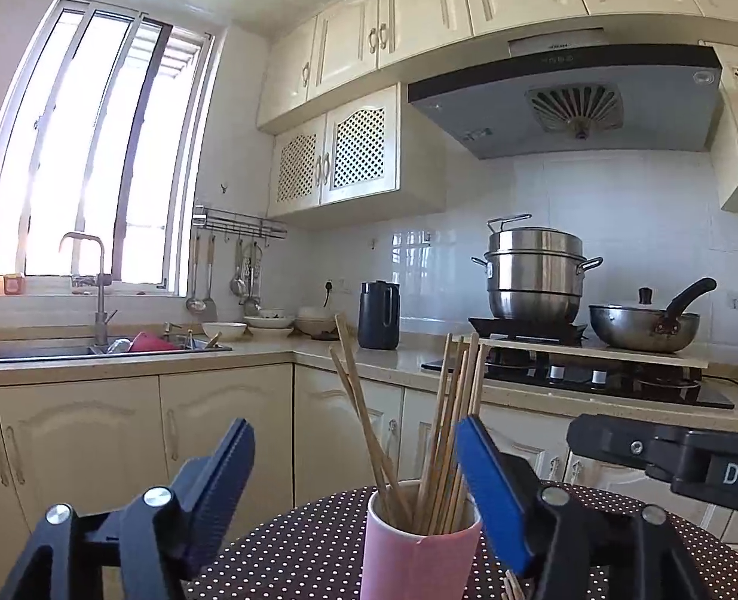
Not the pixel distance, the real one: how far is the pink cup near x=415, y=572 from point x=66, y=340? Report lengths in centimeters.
130 cm
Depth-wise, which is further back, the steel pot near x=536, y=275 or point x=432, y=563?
the steel pot near x=536, y=275
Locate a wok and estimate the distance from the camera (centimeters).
x=643, y=323, 63 cm
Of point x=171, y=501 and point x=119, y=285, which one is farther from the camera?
point x=119, y=285
